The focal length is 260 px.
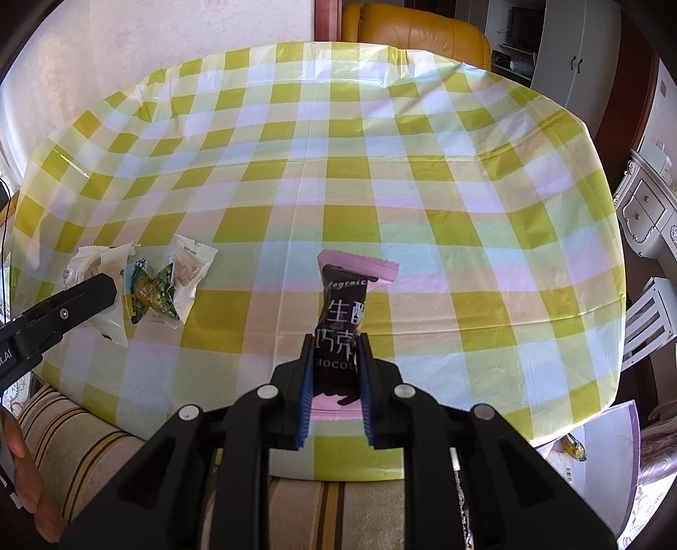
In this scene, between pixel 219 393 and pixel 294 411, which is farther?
pixel 219 393

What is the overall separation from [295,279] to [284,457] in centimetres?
14.1

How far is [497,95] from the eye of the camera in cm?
30.9

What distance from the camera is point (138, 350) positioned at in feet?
0.57

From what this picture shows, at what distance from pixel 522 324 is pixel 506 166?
226 millimetres

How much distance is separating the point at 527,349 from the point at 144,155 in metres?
0.64

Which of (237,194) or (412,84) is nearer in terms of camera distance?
(237,194)

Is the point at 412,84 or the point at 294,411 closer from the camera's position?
the point at 294,411

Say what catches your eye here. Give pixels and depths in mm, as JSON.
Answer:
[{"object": "chocolate bar", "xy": [341, 322], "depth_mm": 105}]

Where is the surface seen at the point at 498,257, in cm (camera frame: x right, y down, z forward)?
(17.1, -2.3, 23.8)

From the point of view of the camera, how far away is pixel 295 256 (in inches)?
9.22

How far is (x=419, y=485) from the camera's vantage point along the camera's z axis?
43 millimetres

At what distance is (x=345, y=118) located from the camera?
38.8 cm

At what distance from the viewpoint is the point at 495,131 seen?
0.992 ft

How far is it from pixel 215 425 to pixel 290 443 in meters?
0.03

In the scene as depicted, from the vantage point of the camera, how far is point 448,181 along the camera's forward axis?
0.998 ft

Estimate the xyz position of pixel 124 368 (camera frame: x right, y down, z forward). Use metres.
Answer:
(-0.187, 0.079, 0.162)

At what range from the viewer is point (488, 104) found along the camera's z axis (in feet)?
1.06
